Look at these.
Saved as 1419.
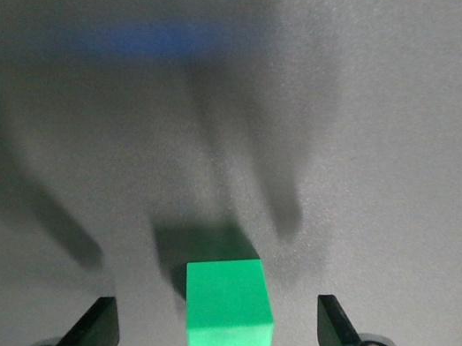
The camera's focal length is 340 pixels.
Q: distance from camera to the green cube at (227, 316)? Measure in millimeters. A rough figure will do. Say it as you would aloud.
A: One hundred thirty-six millimetres.
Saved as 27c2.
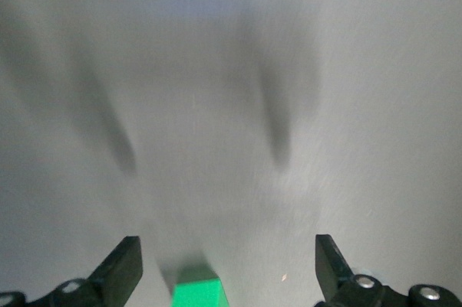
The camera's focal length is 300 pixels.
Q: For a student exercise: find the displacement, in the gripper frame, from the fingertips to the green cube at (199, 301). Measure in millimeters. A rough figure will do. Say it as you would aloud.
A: Left twenty-two millimetres, down forty-seven millimetres and forward twenty-nine millimetres.
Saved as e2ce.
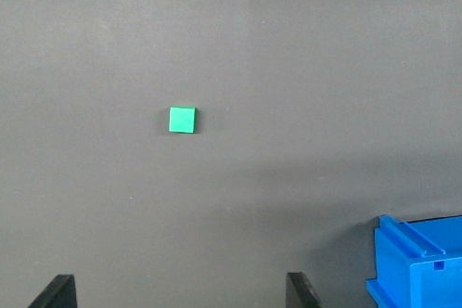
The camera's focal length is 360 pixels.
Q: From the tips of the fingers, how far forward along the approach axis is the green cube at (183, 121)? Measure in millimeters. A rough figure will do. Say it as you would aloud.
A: Three hundred seventy-four millimetres.
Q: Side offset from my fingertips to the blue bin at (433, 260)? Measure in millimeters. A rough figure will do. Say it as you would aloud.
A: Right two hundred ninety-five millimetres.
